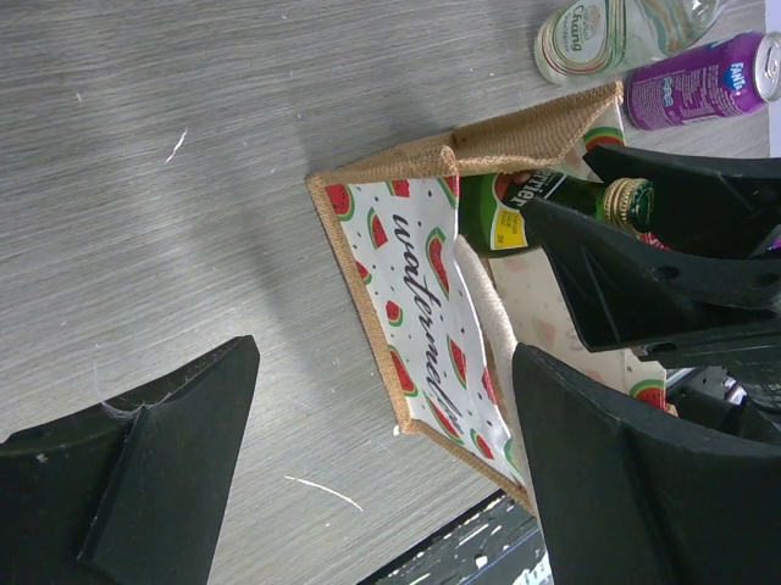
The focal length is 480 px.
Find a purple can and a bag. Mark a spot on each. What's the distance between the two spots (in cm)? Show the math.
Purple can: at (727, 78), depth ≈ 38.1 cm
Bag: at (443, 334), depth ≈ 27.2 cm
Offset across the image ≈ 31.2 cm
Depth offset = 38.1 - 27.2 = 10.9 cm
Straight-line distance = √(offset across the image² + depth offset²) = √(31.2² + 10.9²) = 33.0 cm
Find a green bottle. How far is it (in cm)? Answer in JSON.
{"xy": [492, 226], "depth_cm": 29.3}
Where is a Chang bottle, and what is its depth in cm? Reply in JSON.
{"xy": [594, 37], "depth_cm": 35.0}
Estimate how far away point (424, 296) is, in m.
0.277
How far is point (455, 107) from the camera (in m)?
0.383
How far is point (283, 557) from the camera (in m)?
0.369
